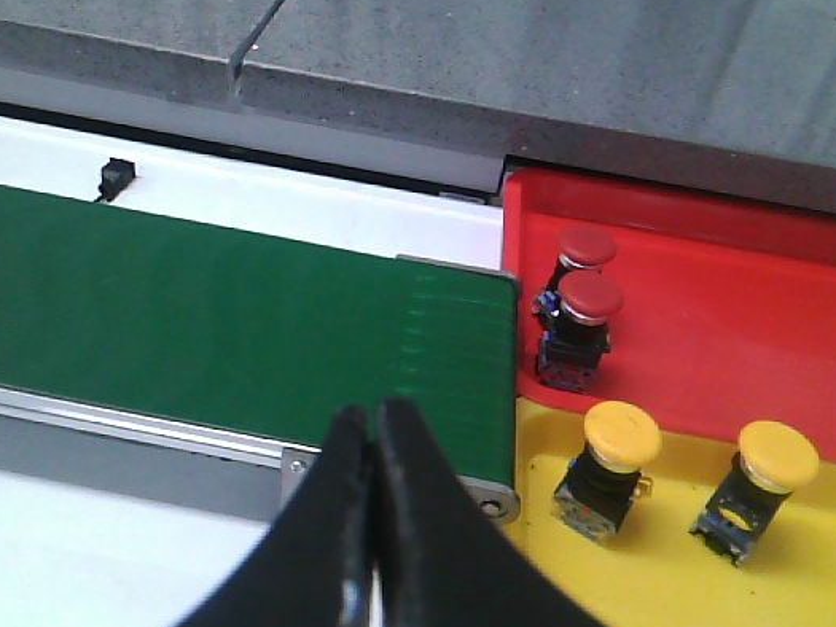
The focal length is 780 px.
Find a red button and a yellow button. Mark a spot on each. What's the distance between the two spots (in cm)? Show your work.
Red button: at (588, 293), depth ≈ 46.3 cm
Yellow button: at (623, 435), depth ≈ 38.3 cm
Offset in the image plane ≈ 6.5 cm
Depth offset = 46.3 - 38.3 = 8.0 cm
Straight-line distance = √(offset in the image plane² + depth offset²) = √(6.5² + 8.0²) = 10.3 cm
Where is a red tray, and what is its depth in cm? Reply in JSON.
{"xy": [750, 317], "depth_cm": 57.5}
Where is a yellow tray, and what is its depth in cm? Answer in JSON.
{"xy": [808, 591], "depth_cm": 41.1}
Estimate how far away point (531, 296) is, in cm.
56.7
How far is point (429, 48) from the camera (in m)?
0.664
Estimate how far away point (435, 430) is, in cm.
38.6
